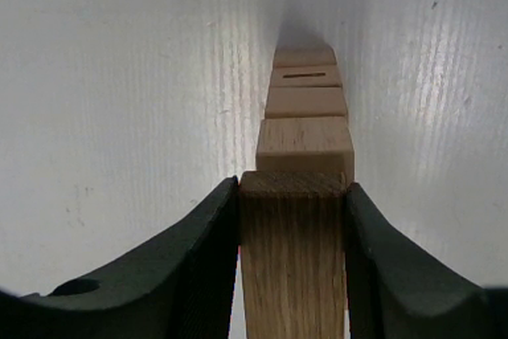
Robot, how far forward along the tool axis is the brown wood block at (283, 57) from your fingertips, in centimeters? 10.3 cm from the fingertips.
